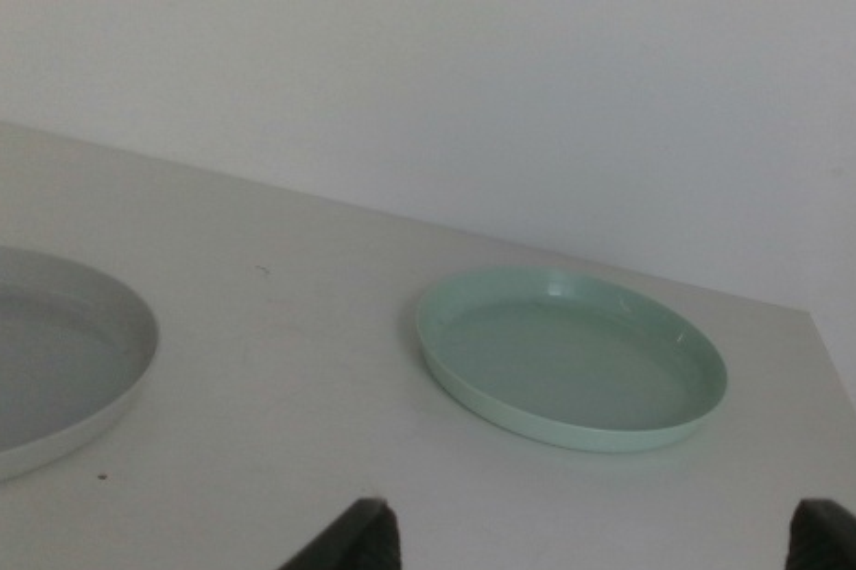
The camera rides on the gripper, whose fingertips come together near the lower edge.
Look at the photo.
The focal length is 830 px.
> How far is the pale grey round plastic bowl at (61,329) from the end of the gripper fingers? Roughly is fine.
My estimate: 15 in.
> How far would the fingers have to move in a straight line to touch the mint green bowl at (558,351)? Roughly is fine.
The mint green bowl at (558,351) is 16 in away.
